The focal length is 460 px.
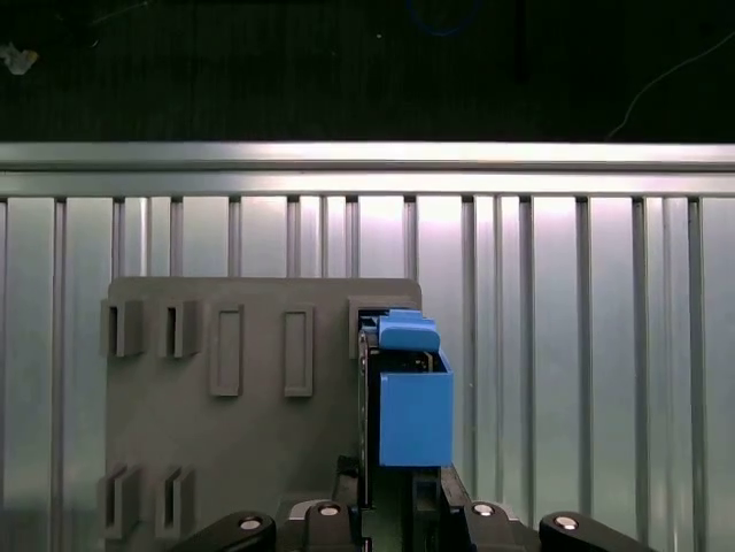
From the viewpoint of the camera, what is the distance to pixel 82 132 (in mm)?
1103

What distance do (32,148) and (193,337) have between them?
0.552 feet

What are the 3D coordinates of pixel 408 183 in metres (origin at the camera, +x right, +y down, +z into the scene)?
(0.027, -0.067, 0.309)

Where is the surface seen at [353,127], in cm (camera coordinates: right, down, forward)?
(-3.7, -37.9, 111.3)

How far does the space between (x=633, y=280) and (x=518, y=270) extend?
0.267ft

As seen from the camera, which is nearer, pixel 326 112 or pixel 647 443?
pixel 647 443

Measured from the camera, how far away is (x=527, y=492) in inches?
12.17

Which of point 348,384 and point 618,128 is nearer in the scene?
point 348,384

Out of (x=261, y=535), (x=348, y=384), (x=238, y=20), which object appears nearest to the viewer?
(x=261, y=535)

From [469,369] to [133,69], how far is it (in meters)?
1.177

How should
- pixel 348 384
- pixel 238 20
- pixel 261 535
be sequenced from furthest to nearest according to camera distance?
pixel 238 20 > pixel 348 384 > pixel 261 535

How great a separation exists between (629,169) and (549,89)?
3.125 feet

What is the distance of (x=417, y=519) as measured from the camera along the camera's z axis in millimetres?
119

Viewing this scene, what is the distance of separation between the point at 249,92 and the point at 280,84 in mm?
78

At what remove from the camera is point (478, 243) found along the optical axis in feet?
1.018

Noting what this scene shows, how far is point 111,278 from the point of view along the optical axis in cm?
30.3

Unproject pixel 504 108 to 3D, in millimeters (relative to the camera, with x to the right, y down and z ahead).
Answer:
(341, -431, 1128)

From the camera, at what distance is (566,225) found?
1.023 feet

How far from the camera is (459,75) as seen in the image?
1124mm

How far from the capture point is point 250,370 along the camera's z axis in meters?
0.296

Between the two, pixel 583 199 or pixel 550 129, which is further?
pixel 550 129

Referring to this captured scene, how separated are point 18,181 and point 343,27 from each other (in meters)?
1.005

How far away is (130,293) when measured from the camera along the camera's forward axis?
11.52 inches
